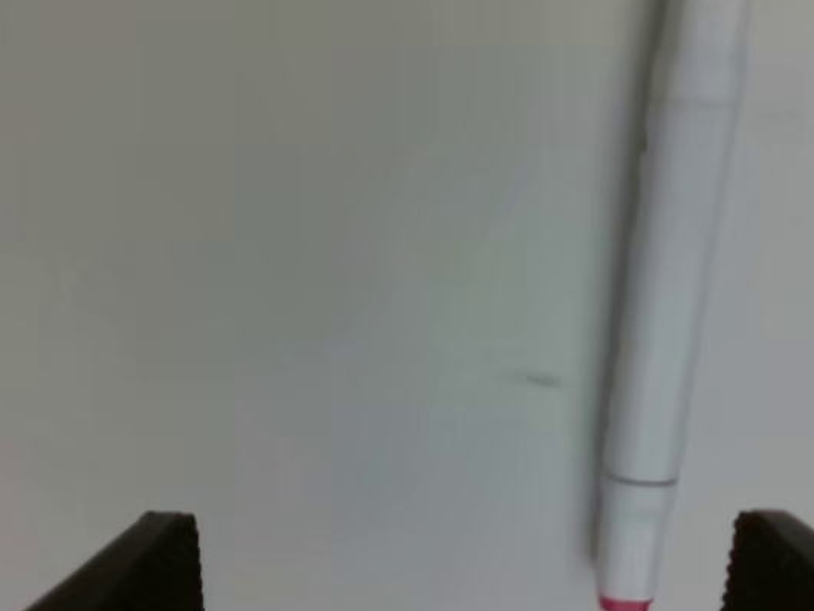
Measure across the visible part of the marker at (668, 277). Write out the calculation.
True size ~ 1.6 cm
Edge pixels: (624, 270), (705, 284)
Size in the image = sqrt((705 - 624)**2 + (284 - 270)**2) = 82 px
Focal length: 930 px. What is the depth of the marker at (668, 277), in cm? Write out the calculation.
Depth = focal length * true size / size in the image = 930 * 1.6 / 82 = 18.1 cm
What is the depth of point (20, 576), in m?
0.22
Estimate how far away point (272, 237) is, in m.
0.19
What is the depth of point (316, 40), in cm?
17.3
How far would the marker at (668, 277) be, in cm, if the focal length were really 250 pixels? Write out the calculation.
Depth = focal length * true size / size in the image = 250 * 1.6 / 82 = 4.9 cm
